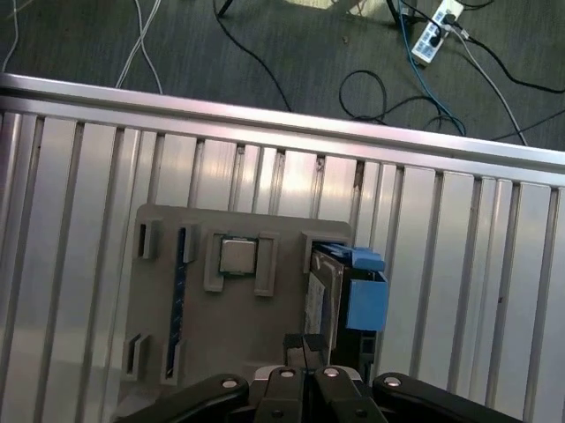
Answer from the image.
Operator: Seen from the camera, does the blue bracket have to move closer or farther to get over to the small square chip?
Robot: Farther.
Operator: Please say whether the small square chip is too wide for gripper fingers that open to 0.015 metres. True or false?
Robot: True.
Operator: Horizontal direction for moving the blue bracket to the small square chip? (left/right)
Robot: Left.
